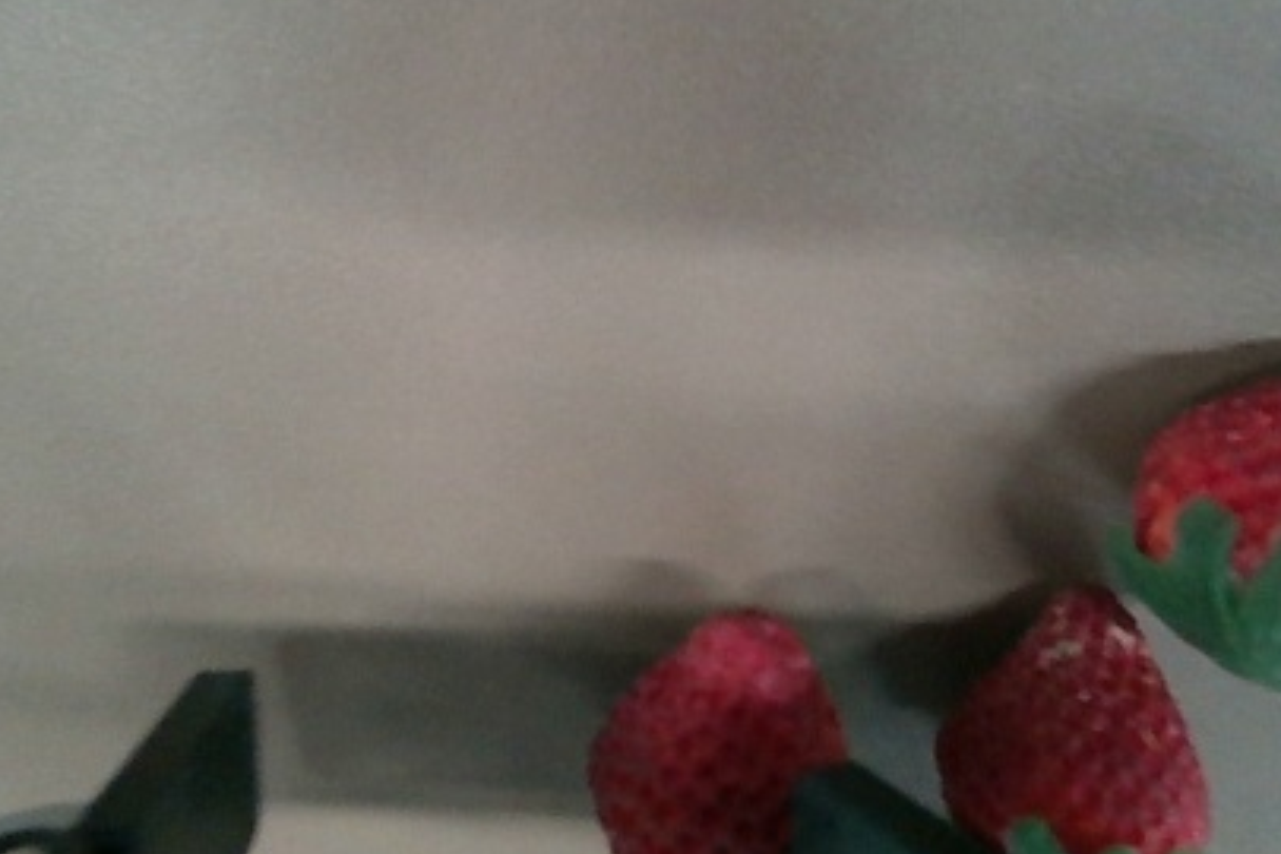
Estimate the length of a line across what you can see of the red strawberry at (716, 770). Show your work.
True size ≈ 2.4 cm
Edges: (606, 729), (793, 799)
Size in the image = √((793 - 606)² + (799 - 729)²) = 200 px
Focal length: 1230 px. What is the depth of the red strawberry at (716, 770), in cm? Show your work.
Depth = focal length × true size / size in the image = 1230 × 2.4 / 200 = 14.8 cm
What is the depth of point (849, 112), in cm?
13.8
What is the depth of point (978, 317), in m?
0.145
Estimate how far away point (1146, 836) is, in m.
0.136
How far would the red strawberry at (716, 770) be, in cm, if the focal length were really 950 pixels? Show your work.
Depth = focal length × true size / size in the image = 950 × 2.4 / 200 = 11.4 cm
